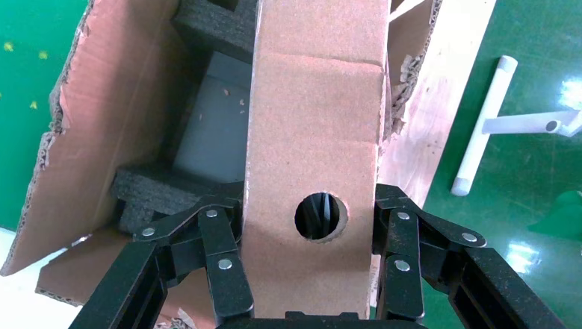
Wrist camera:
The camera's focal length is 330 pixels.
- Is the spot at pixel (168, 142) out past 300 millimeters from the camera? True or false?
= True
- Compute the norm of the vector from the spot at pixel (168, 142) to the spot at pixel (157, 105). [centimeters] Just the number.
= 7.9
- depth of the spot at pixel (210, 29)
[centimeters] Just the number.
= 43.0
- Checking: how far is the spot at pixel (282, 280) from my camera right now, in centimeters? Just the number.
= 12.5
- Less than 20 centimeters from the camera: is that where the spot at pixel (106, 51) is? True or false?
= False
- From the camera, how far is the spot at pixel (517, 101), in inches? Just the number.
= 45.8
